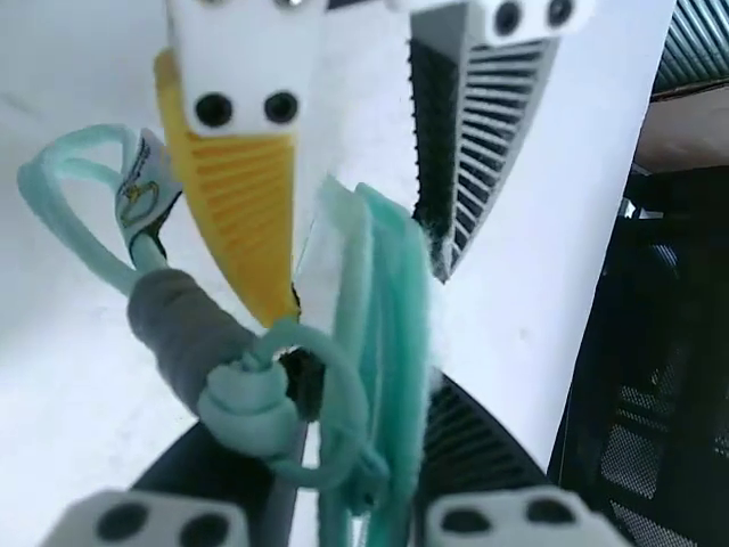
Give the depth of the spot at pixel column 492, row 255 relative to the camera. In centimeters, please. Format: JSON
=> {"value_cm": 43.7}
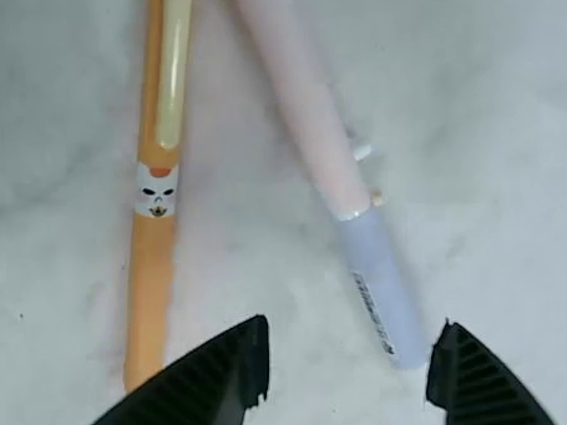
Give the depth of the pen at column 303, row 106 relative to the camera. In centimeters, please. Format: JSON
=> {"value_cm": 14.5}
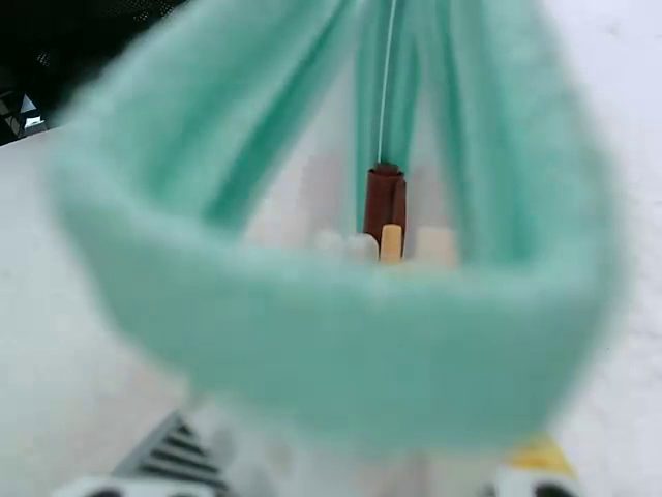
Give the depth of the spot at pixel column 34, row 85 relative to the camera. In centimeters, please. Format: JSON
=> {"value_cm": 55.9}
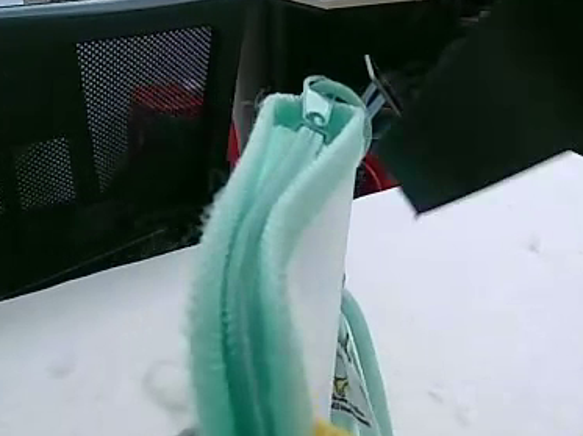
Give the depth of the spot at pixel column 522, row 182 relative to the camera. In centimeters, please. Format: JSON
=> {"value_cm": 67.2}
